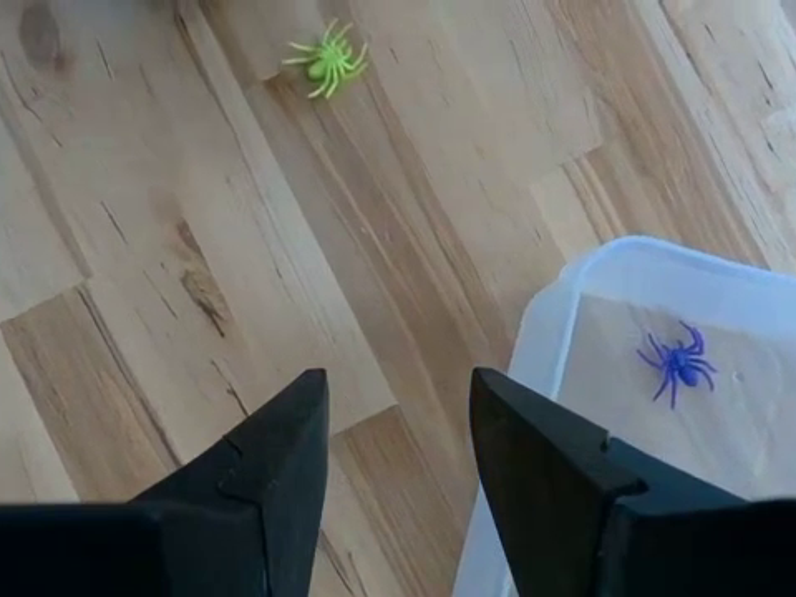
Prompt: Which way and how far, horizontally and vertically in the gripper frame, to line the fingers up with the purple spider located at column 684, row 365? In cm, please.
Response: right by 12.3 and down by 4.7

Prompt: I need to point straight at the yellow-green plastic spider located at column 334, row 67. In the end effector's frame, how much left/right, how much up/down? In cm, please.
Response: left by 2.1 and up by 6.7

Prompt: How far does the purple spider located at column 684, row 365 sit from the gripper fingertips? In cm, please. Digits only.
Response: 16.5

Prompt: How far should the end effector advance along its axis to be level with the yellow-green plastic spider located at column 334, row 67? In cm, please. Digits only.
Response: 14.9

